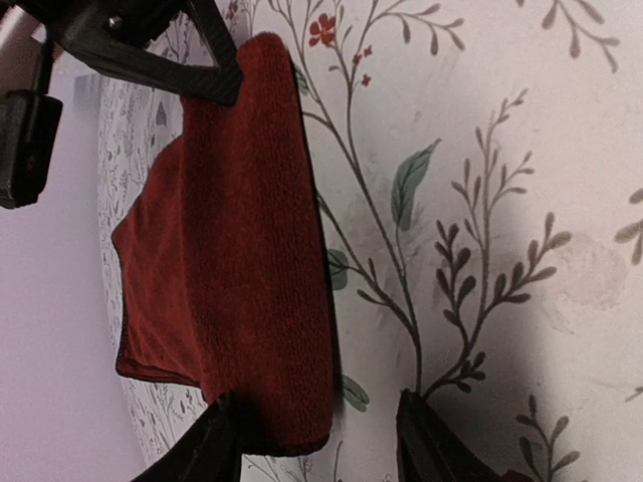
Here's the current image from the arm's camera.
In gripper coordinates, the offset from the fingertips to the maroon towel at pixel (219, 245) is 3.6 cm left, 3.3 cm up and 4.3 cm forward.
